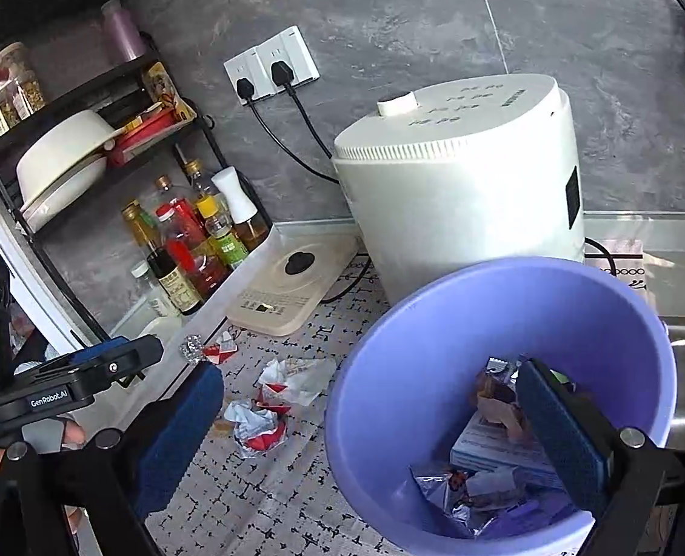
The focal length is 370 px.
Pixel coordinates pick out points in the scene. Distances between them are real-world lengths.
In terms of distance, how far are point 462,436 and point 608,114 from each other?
37.5 cm

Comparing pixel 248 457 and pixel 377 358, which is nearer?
pixel 377 358

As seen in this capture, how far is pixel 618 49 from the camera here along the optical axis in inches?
10.04

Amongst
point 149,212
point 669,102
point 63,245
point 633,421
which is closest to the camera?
point 633,421

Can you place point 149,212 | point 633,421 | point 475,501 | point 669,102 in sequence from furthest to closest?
1. point 149,212
2. point 669,102
3. point 475,501
4. point 633,421

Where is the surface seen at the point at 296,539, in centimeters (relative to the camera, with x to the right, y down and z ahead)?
(-4.9, 25.3, 29.3)

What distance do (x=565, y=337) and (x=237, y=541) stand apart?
0.363 metres

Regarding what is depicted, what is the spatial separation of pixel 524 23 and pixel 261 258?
1.968 ft

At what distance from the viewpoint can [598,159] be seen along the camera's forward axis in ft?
1.158

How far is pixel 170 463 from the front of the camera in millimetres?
80

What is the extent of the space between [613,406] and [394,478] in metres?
0.155

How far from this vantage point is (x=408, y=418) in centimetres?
26.6

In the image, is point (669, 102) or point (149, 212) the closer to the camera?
point (669, 102)

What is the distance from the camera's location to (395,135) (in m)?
0.261

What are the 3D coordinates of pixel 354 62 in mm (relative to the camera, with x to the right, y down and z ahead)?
(13, -287, 439)

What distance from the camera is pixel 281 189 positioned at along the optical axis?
686 millimetres

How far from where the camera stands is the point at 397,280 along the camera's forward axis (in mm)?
340

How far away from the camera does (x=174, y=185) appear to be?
0.769 m

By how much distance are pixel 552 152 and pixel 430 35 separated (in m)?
0.248

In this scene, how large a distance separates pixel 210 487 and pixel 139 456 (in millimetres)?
386

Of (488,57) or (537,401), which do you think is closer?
(537,401)

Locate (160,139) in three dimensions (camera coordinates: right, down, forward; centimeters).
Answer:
(-32.4, -23.6, 56.6)

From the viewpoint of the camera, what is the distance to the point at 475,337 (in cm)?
27.1
